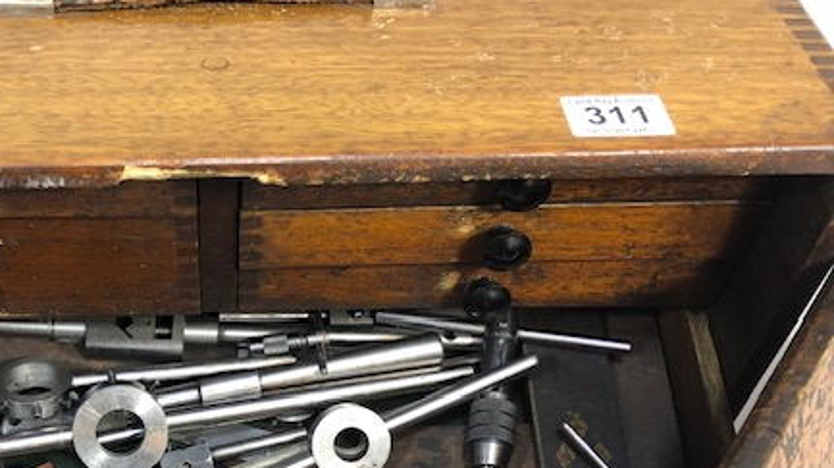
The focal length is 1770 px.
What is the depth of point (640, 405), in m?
0.759
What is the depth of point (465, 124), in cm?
65.5
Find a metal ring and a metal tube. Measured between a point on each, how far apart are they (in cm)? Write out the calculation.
Metal ring: at (130, 407), depth ≈ 73.7 cm
Metal tube: at (54, 438), depth ≈ 74.0 cm
Gap in the image plane ≈ 3.4 cm
Depth gap = 74.0 − 73.7 = 0.3 cm
Distance = √(gap in the image plane² + depth gap²) = √(3.4² + 0.3²) = 3.4 cm
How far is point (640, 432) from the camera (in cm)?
75.3
